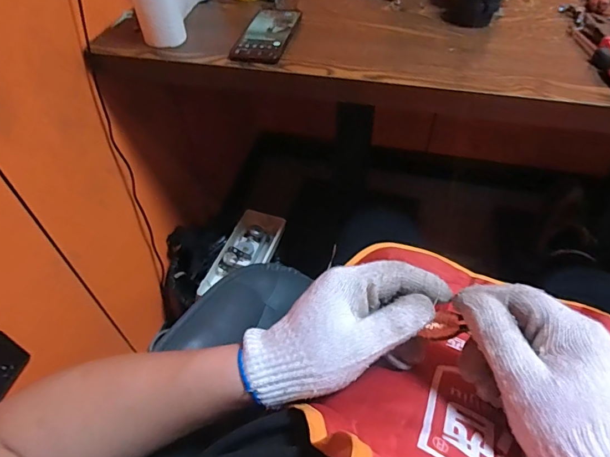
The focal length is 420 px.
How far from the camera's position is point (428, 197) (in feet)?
4.472

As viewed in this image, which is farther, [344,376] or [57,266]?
[57,266]

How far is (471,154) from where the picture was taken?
4.228ft

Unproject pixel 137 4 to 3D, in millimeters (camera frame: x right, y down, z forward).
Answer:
(-226, -304, 576)

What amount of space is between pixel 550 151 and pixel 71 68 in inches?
46.69

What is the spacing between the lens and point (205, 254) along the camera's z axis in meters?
0.967

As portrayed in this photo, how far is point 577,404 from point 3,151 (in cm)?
63.4

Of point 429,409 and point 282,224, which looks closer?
point 429,409

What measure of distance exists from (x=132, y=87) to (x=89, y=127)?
197mm

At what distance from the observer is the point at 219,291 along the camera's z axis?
55.6cm

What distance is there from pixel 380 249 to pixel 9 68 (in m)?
0.551

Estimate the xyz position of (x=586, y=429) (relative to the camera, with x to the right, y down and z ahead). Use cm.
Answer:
(15.9, 11.3, 23.6)

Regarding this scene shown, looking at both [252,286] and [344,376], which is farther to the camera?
[252,286]

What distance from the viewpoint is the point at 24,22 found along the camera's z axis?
533 millimetres

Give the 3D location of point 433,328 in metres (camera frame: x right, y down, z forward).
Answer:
(0.093, 0.072, 0.304)

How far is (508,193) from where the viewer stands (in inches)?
51.02

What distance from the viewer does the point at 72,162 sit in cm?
65.0

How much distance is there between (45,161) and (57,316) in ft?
0.819

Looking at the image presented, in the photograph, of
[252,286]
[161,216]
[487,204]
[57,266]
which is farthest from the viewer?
[487,204]

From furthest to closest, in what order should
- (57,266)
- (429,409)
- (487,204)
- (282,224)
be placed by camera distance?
(487,204) → (282,224) → (57,266) → (429,409)

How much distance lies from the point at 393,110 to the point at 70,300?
0.963 meters

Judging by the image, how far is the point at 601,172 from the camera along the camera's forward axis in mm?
1111

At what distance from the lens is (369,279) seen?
0.311m
